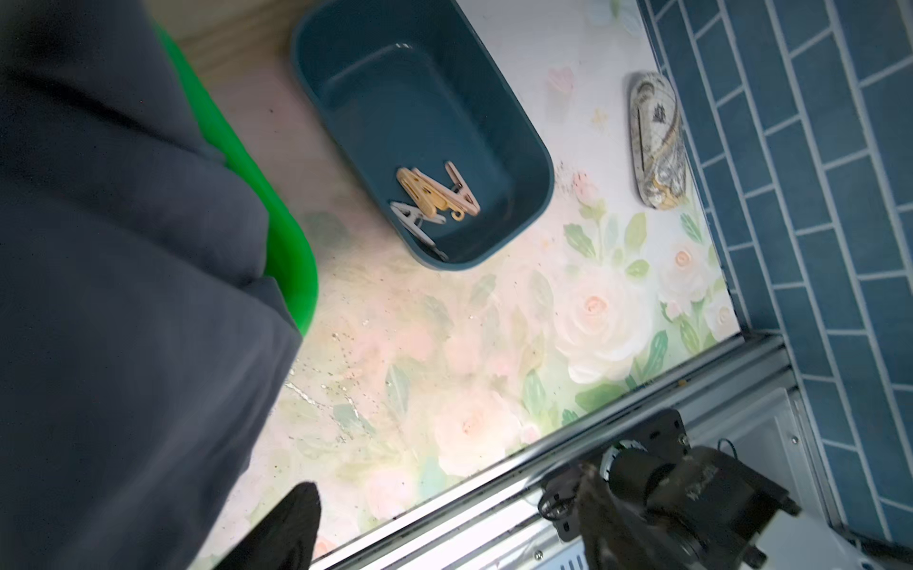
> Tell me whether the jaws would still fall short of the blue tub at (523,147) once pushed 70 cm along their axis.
No.
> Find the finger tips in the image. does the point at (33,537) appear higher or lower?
Lower.
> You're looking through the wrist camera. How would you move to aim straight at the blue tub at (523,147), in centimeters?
7.9 cm to the right, 7.5 cm up.
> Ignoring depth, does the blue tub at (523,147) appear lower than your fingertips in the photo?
No.
